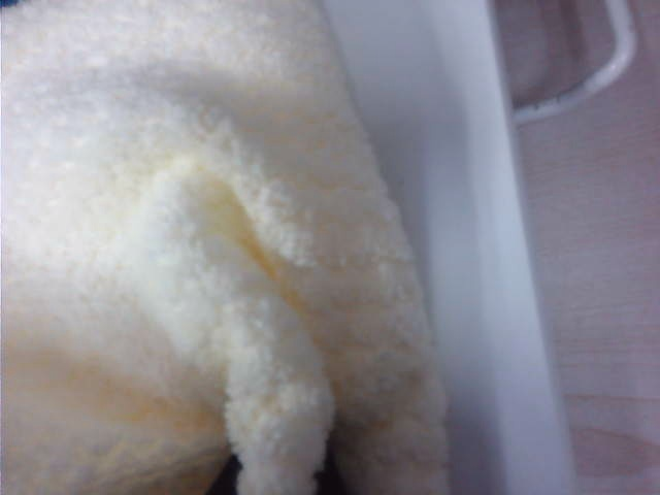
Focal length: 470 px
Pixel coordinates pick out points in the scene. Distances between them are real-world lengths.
A straight line from the spot at pixel [341, 306] to the spot at pixel [358, 385] would be 0.016 meters long.
Seen from the camera, the spot at pixel [356, 363] lies at a depth of 0.097 meters.
The distance between the lens and the spot at pixel [341, 306] is 0.099 meters.
